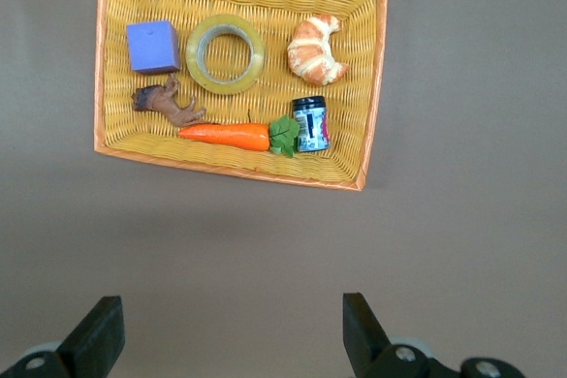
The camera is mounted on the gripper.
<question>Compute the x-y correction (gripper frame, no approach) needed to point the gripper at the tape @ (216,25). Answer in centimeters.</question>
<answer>4.6 cm to the left; 21.1 cm up</answer>
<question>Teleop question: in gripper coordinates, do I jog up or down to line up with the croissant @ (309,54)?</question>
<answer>up</answer>
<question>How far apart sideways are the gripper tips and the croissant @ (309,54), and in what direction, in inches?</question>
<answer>3.4 in to the right</answer>
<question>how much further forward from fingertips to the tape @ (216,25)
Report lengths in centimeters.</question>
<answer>about 39.5 cm</answer>
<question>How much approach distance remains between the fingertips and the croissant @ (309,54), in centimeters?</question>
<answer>about 38.7 cm</answer>
